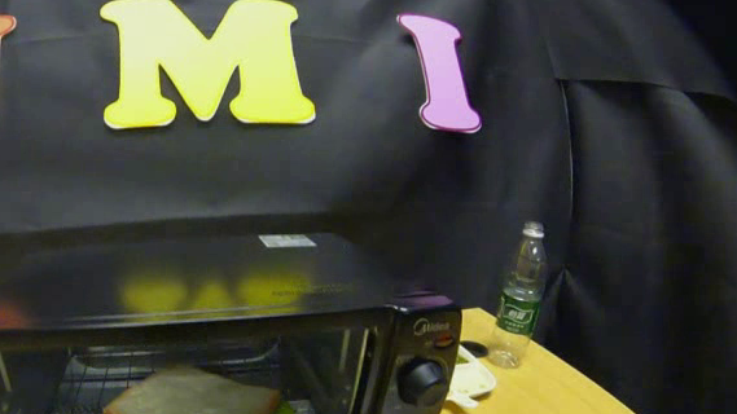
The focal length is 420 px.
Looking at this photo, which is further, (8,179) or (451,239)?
(451,239)

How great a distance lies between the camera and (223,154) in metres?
0.585

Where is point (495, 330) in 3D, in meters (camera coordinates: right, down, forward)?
(0.188, 0.172, 0.539)

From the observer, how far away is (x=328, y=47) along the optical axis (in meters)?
0.679

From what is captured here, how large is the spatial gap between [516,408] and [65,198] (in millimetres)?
671

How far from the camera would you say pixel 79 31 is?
1.562ft

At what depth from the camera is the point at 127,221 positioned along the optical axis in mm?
512

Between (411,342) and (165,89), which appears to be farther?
(165,89)

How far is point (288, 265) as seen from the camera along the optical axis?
0.958ft

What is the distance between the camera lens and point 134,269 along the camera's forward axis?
9.98 inches

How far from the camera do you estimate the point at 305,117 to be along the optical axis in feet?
2.145

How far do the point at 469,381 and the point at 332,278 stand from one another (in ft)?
0.943

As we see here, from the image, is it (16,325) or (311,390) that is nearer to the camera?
(16,325)

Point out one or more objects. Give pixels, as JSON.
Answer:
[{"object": "electric oven", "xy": [187, 346]}]

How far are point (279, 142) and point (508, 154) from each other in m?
0.521

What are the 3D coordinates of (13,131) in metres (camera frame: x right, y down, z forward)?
(-0.469, -0.161, 0.423)

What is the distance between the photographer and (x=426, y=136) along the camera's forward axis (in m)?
0.768

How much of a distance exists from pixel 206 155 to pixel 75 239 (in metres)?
0.239
